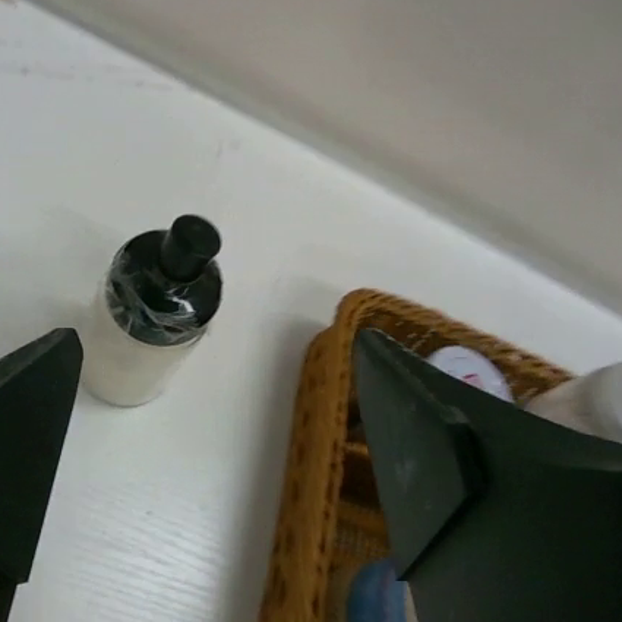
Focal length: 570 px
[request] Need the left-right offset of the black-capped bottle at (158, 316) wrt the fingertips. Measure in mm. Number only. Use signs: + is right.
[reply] -30
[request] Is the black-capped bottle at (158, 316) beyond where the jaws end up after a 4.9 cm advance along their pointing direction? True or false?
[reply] True
